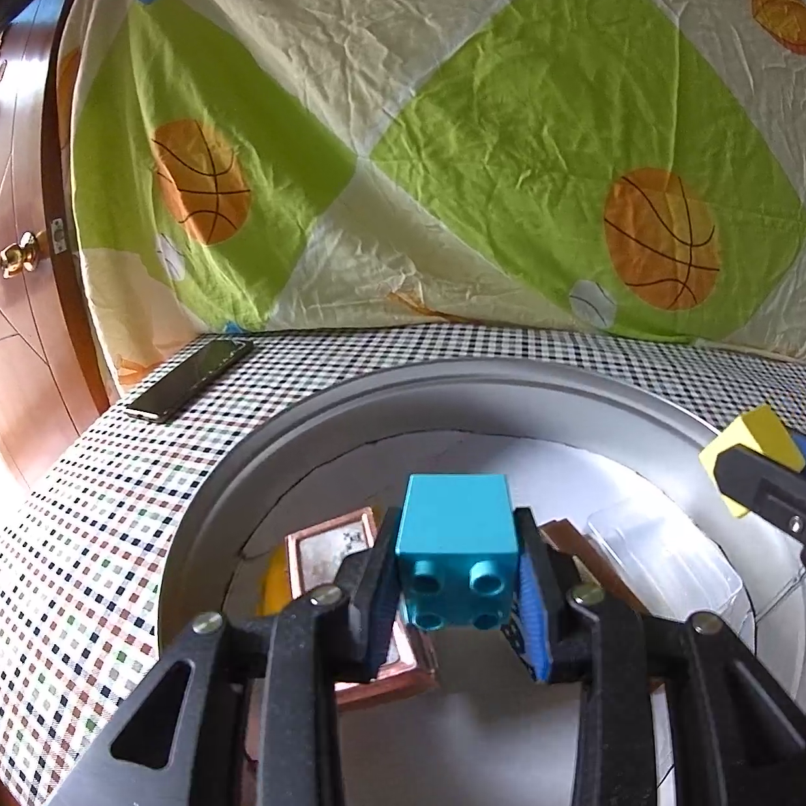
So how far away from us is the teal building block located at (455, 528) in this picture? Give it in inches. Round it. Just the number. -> 4
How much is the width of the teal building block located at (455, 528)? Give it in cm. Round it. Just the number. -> 3
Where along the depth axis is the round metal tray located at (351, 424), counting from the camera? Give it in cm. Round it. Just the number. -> 23
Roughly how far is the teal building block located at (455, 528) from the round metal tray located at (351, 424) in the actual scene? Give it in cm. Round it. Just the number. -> 14
